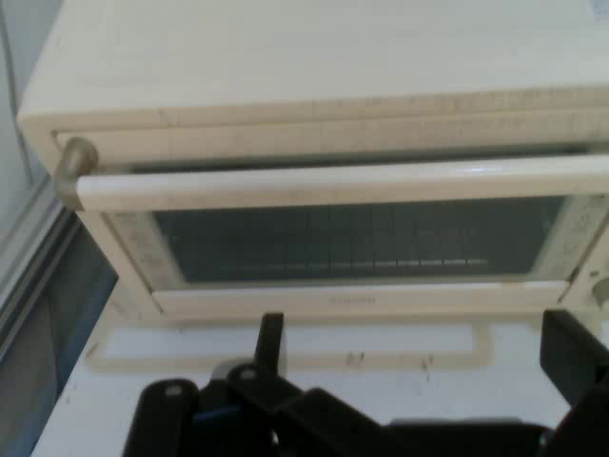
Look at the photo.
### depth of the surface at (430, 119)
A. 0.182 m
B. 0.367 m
B

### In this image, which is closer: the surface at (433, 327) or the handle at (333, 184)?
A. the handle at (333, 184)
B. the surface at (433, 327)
A

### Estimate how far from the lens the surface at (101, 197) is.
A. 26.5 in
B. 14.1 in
B

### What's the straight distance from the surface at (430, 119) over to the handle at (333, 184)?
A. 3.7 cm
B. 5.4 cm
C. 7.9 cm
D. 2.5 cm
C

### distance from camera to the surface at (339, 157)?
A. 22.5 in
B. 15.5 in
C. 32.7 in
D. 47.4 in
B

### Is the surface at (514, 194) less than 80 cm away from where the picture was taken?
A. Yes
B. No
A

